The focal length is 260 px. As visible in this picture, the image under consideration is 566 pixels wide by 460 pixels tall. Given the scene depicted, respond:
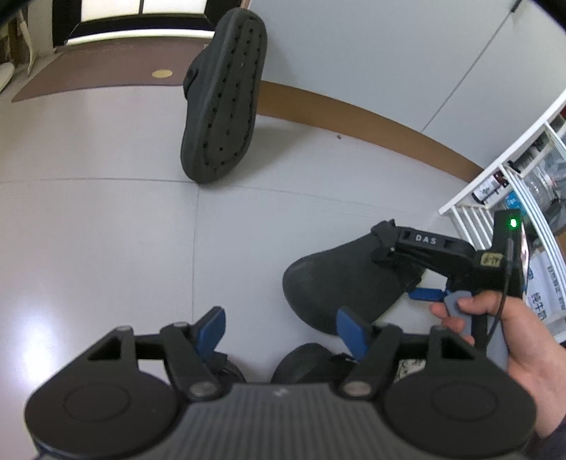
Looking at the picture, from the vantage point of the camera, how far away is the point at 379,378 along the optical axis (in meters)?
0.063

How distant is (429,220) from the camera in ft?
1.795

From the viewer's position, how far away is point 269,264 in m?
0.365

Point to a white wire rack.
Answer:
[495,183]

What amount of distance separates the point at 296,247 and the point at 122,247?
0.837 feet

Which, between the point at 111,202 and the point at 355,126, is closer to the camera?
the point at 111,202

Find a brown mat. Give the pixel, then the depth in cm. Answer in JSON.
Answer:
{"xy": [105, 74], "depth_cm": 46.3}

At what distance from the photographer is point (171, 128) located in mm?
433

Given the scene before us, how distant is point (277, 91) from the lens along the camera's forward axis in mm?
467

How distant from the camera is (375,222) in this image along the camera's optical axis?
1.570ft

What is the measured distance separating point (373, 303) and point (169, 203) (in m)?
0.322

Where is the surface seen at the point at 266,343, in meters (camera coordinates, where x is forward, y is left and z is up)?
(0.310, 0.020, -0.119)

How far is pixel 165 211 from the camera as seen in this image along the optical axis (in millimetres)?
351

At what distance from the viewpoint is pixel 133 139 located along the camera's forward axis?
15.54 inches

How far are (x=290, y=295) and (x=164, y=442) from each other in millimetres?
271

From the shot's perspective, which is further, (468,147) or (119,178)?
(468,147)

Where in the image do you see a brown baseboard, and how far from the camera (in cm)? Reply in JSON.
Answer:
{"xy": [369, 125], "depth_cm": 54.3}

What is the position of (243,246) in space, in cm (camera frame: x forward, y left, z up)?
(36.6, 5.6, 0.2)

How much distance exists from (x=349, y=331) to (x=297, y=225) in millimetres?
306
